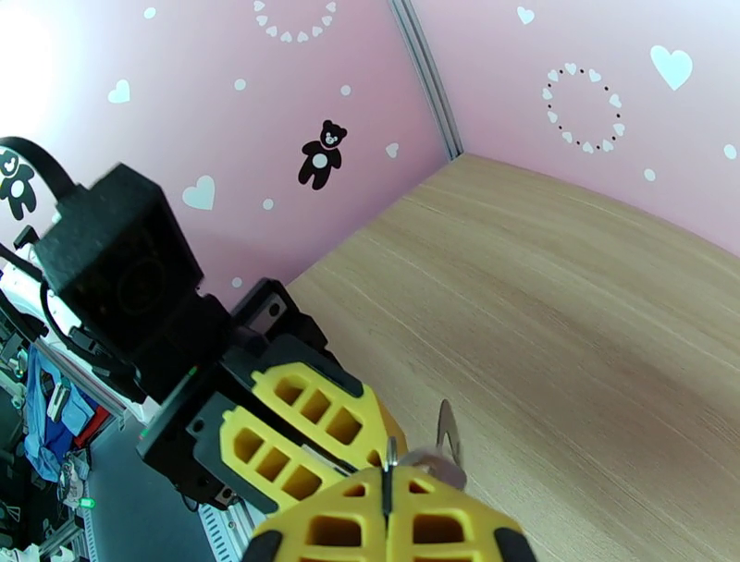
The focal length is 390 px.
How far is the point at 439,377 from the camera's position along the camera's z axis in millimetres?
495

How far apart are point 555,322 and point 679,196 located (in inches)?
12.53

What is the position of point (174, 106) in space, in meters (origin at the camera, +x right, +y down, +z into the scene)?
(-0.377, -0.333, 0.556)

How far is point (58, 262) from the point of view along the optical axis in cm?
7.2

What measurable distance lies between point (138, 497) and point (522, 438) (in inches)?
24.99

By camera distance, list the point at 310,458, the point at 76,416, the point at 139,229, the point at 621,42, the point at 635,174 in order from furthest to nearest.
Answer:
the point at 76,416, the point at 635,174, the point at 621,42, the point at 310,458, the point at 139,229

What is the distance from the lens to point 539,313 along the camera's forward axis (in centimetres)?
50.1

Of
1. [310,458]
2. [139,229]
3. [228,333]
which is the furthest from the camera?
[228,333]

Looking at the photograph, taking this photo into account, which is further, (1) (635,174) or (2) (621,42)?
(1) (635,174)

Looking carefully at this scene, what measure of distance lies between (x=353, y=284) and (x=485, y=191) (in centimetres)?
31.9

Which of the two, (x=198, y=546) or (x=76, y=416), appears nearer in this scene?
(x=198, y=546)

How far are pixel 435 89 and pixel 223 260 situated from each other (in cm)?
60.6

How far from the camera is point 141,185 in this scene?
8.8cm

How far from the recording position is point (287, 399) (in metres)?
0.129

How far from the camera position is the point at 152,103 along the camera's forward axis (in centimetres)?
52.9

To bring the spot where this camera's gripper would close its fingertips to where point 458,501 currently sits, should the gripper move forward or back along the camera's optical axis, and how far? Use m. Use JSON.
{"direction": "back", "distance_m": 0.018}

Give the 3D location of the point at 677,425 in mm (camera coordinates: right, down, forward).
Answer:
(327, 148, 316)

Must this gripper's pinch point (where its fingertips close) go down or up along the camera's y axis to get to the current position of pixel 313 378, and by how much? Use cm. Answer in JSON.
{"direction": "up", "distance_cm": 2.0}

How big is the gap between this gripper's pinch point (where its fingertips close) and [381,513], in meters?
0.021

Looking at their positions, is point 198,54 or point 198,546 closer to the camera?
point 198,546

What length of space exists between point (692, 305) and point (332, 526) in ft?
1.778

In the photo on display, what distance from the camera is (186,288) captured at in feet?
0.385

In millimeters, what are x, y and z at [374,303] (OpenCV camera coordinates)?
(-17, 18, 634)

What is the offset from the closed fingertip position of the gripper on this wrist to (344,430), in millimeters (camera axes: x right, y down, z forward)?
(-15, -4, 32)

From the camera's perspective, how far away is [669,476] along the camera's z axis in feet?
0.932

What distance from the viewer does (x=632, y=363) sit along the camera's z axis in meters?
0.394

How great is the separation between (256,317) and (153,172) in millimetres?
604
